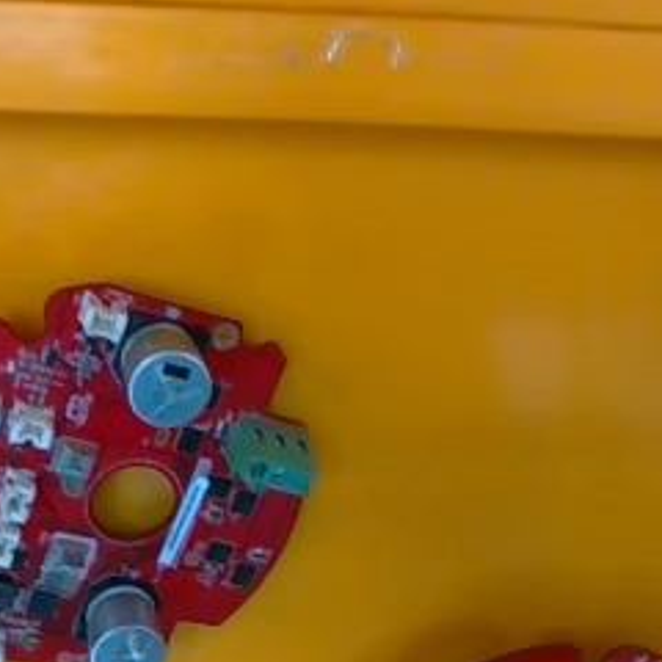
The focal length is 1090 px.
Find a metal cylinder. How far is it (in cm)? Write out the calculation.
Position in the image: (161, 373)
Endpoints: (144, 330), (184, 423)
Apparent size = √((184 − 144)² + (423 − 330)²) = 101 px
True size ≈ 2.0 cm
Distance from the camera = focal length × true size ÷ apparent size = 1090 × 2.0 ÷ 101 = 21.6 cm
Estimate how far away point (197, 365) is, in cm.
20.5
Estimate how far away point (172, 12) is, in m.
0.146
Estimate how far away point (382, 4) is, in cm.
14.8
